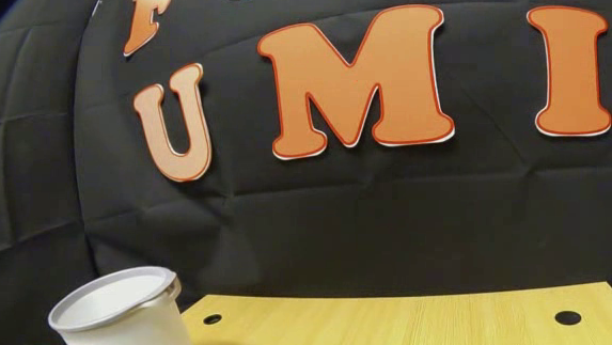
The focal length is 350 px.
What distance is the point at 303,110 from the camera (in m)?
0.607

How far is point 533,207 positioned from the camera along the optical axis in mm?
495

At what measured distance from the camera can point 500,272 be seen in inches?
20.92

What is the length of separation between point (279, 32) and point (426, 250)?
1.773 ft

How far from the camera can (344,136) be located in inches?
23.20

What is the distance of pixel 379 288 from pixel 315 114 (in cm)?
39.3

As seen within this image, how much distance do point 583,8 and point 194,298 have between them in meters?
1.121

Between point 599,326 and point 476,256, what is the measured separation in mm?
270

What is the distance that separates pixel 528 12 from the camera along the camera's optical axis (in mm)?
453

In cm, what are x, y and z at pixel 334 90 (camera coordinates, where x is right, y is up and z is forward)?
(4.1, 16.1, 58.2)

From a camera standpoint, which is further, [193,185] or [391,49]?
[193,185]

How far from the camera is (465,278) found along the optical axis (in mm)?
558

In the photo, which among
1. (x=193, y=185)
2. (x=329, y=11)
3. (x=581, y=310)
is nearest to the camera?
(x=581, y=310)

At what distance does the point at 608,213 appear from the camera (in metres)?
0.439

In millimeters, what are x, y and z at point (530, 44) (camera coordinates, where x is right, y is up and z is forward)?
(350, 275, 463)

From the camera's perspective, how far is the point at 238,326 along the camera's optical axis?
1.962 feet

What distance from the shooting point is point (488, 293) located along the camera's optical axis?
0.543 meters

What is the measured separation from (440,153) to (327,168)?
0.200 meters

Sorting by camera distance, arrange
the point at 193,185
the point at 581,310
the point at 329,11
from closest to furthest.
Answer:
the point at 581,310, the point at 329,11, the point at 193,185

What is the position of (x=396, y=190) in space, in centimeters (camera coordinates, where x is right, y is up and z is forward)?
(15.7, -3.5, 57.8)

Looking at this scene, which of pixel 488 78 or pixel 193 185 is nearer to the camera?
pixel 488 78

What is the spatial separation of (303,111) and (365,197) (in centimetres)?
20.6
